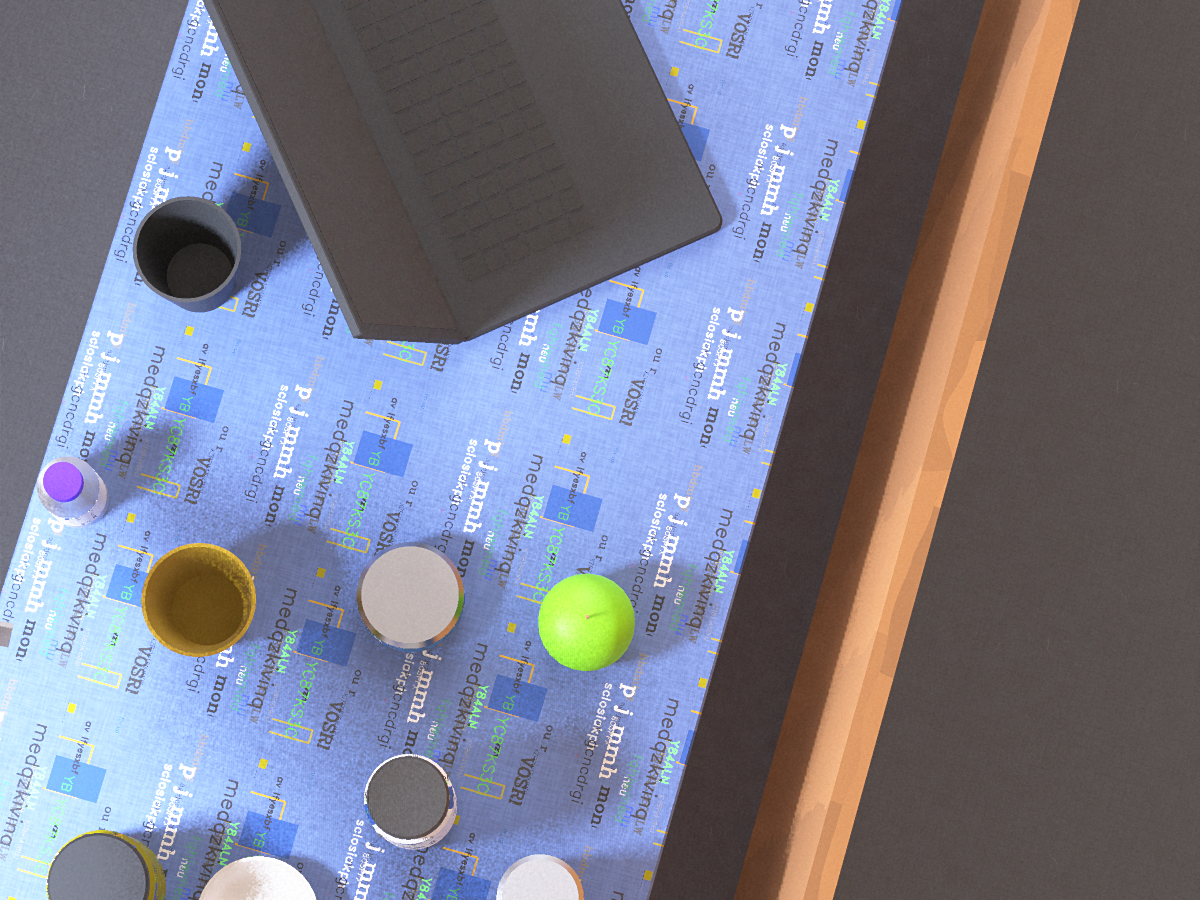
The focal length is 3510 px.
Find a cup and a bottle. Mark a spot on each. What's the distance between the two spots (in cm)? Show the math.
Cup: pixel (198, 600), depth ≈ 279.8 cm
Bottle: pixel (72, 492), depth ≈ 271.4 cm
Gap in the image plane ≈ 12.4 cm
Depth gap = 279.8 − 271.4 = 8.4 cm
Total distance = √(gap in the image plane² + depth gap²) = √(12.4² + 8.4²) = 15.0 cm
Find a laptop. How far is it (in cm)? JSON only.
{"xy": [466, 152], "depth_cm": 284.9}
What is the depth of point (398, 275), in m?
2.752
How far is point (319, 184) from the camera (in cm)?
268.6
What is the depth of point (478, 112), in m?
2.854
